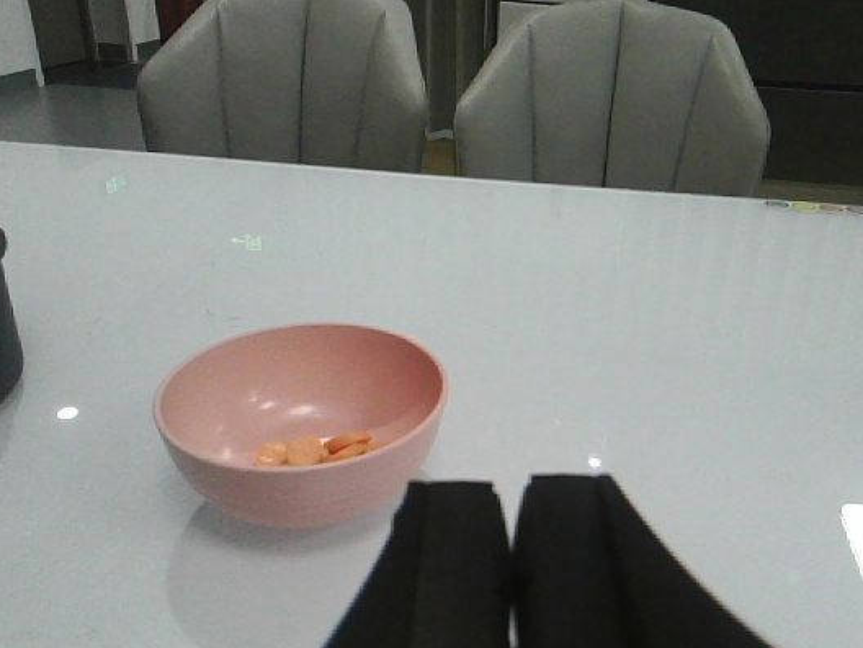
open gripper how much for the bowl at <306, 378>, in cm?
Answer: 12.0 cm
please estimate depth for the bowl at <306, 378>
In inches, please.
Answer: 17.3 in
